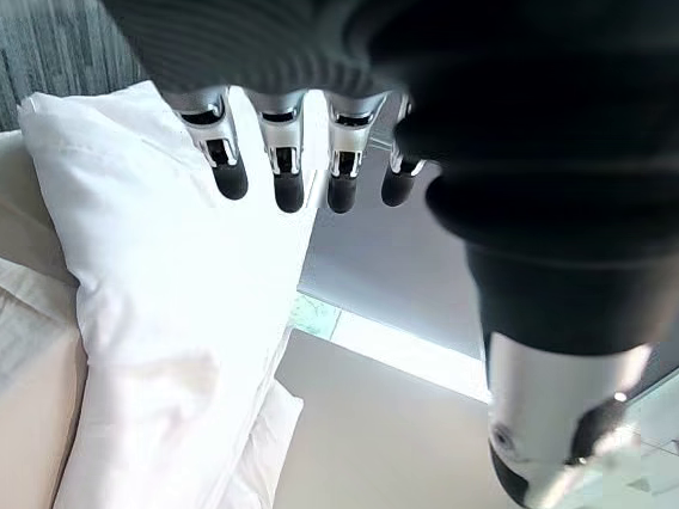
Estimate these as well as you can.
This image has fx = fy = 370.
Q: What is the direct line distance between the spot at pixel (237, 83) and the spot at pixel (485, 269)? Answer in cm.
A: 6.3
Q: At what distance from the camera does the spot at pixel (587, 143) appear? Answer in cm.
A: 4.8
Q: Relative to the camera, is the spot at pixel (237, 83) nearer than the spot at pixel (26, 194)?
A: yes
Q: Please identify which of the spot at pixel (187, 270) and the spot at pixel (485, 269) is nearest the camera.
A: spot at pixel (485, 269)
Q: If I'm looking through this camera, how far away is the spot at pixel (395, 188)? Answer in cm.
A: 15.6
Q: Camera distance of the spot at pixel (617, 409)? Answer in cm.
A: 6.8
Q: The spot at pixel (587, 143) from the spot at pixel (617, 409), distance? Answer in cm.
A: 5.2
